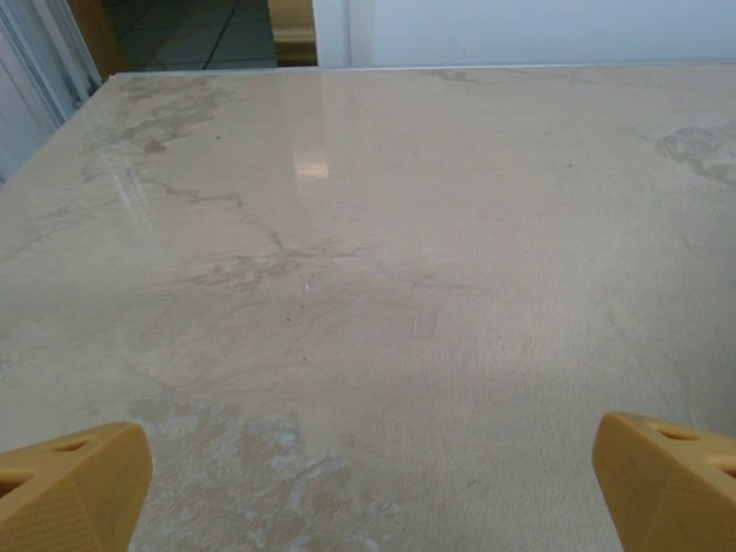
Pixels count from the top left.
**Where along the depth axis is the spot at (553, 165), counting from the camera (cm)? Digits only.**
29.6

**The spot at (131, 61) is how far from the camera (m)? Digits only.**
2.307

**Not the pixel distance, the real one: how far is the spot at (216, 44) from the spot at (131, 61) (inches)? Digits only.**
17.7

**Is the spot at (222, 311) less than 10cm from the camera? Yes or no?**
No.

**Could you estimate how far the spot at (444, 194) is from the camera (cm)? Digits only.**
27.8

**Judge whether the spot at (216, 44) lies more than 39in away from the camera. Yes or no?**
Yes.

